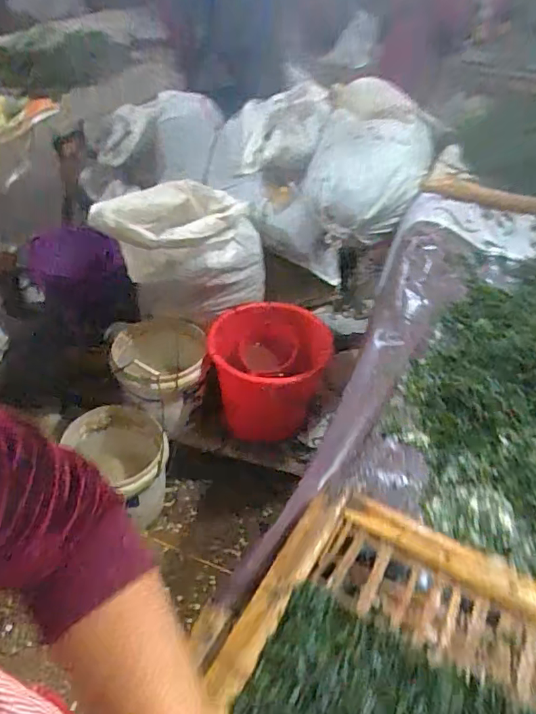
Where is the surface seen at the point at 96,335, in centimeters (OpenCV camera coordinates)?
(-58.6, -7.2, 175.4)

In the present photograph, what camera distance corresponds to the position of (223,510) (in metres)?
1.603

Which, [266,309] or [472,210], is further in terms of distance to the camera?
[266,309]

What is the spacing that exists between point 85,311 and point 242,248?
657 millimetres

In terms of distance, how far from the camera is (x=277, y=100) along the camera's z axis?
1.629 m

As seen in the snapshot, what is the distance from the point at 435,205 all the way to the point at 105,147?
4.175 feet

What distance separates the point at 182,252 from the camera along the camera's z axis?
51.93 inches

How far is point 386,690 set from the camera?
42.1 cm

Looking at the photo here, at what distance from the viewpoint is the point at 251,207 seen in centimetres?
163.9

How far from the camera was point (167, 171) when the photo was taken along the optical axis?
2074mm

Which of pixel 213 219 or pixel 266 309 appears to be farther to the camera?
pixel 266 309

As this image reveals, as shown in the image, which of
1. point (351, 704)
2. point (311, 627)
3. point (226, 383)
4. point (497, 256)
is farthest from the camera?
point (226, 383)

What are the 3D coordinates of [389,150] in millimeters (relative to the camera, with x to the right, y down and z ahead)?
(357, -603, 1510)

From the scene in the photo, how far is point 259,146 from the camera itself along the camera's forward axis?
159.1 centimetres

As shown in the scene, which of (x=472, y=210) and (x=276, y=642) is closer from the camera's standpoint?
(x=276, y=642)

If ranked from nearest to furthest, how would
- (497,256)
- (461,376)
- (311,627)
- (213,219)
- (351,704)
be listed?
(351,704) → (311,627) → (461,376) → (497,256) → (213,219)

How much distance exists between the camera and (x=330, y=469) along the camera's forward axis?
65.7cm

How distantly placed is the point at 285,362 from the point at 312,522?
43.67 inches

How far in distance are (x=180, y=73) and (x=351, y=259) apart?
1135 mm

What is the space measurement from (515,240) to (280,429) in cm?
80.6

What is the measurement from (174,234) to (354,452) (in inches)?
31.87

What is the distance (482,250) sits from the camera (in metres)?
1.176

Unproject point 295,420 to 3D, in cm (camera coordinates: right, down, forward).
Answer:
(8.1, 18.9, 152.9)
